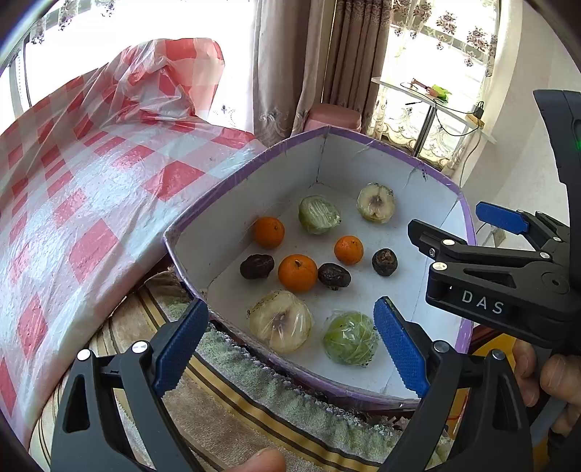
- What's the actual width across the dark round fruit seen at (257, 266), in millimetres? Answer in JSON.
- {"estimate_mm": 40}
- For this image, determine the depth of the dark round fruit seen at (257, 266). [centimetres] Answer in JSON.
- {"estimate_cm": 24.5}
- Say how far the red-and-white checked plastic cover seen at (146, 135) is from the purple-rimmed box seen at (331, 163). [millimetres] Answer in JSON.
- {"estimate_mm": 317}
